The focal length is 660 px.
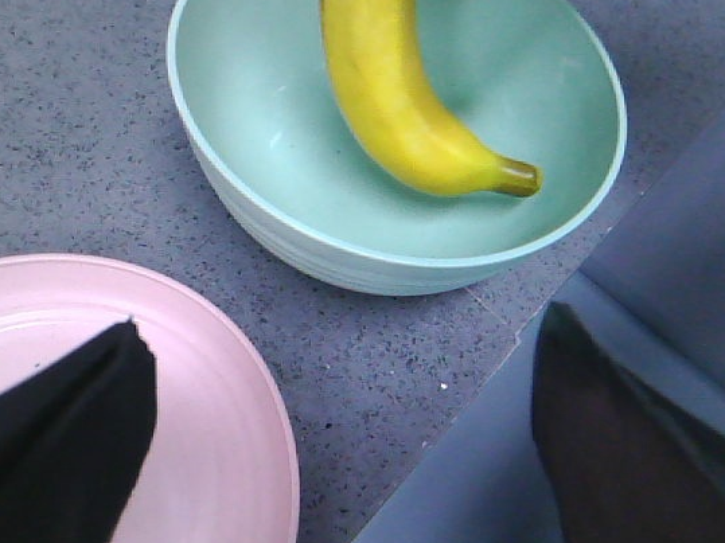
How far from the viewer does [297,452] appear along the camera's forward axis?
0.28 m

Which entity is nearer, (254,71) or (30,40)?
(254,71)

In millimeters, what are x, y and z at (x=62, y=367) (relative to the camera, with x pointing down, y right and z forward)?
(13, -41, 91)

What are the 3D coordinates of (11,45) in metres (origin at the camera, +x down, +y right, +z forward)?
(-0.123, -0.190, 0.354)

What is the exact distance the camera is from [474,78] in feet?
1.15

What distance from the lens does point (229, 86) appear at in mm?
306

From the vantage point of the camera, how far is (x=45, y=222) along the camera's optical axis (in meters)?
0.31

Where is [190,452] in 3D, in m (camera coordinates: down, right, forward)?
(0.072, -0.069, 0.272)

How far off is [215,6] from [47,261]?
129mm

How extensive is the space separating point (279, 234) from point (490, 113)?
0.17 metres

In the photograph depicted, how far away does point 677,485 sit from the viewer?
7.9cm

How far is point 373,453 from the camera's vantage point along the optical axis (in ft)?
0.95

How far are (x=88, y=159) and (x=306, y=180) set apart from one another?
110 mm

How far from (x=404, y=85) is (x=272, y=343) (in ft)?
0.42

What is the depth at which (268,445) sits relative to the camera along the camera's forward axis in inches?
10.30

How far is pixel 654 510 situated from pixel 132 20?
15.02 inches

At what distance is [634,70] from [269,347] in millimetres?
307

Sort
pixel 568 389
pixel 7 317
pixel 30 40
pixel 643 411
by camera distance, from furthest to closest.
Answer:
pixel 30 40
pixel 7 317
pixel 568 389
pixel 643 411

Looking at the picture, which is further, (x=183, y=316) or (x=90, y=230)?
(x=90, y=230)

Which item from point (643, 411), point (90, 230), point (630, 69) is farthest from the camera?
point (630, 69)

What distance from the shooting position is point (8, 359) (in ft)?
0.90

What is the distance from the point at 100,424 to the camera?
0.307 feet

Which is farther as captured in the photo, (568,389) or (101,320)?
(101,320)
